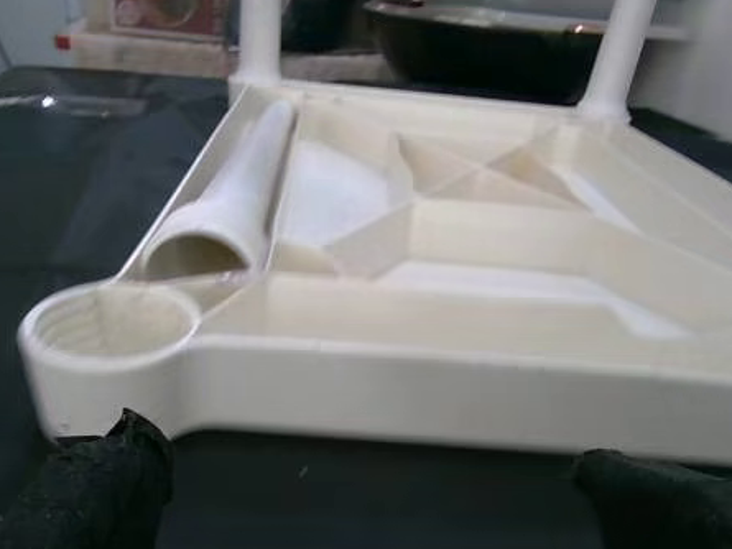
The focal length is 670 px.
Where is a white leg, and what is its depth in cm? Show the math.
Pixel: (620, 46)
Edges: (601, 44), (641, 54)
Apparent size = √((641 − 601)² + (54 − 44)²) = 41 px
Physical size ≈ 3.7 cm
Depth = focal length × physical size / apparent size = 670 × 3.7 / 41 = 60.5 cm
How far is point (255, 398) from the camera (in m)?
0.218
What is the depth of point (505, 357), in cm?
20.9
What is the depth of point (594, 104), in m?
0.626
